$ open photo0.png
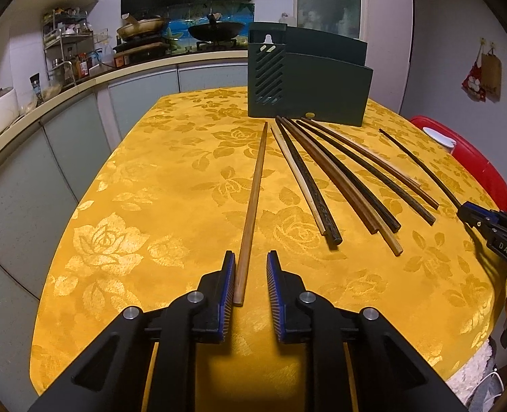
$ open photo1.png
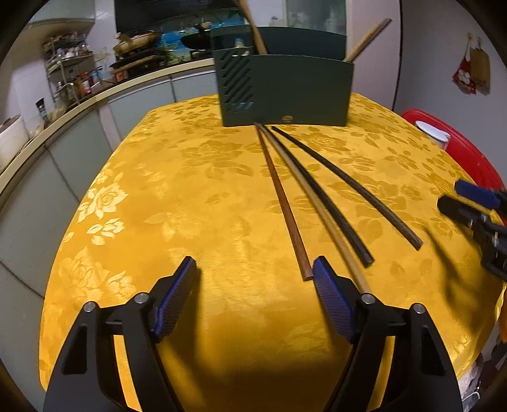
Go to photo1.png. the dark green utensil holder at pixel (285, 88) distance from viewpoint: 0.243 meters
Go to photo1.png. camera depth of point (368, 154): 0.220 meters
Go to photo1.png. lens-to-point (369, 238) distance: 0.134 meters
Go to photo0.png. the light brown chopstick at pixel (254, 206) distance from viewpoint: 0.168 meters
